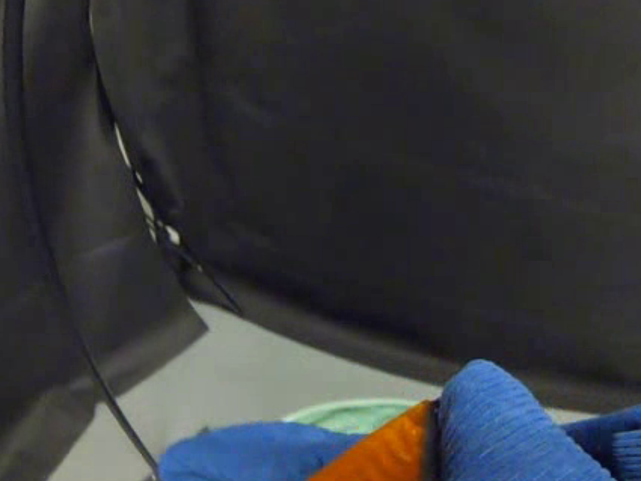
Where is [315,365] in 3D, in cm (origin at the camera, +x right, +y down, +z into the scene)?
(-1.9, 27.0, 89.8)

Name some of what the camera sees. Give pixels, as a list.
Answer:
- rack pole (18, 85)
- blue corduroy jacket (504, 457)

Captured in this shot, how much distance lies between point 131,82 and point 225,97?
187 mm

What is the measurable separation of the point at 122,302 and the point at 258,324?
0.901 feet

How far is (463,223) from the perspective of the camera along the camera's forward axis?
0.70m

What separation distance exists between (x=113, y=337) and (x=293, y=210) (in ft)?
1.40

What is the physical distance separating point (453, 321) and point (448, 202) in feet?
0.89

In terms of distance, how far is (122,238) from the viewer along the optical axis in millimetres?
794

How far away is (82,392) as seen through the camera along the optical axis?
76.4 cm

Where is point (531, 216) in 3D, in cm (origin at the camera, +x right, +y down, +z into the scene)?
(31.0, -3.7, 66.1)

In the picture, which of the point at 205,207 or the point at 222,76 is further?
the point at 205,207

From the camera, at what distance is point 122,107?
76.1 cm

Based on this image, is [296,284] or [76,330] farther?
[296,284]

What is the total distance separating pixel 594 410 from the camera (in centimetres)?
83.7

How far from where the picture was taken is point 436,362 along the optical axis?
89.5 cm

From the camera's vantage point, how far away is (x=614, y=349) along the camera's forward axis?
777mm

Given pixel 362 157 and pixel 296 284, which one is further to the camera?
pixel 296 284

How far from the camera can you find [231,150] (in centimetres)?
76.5
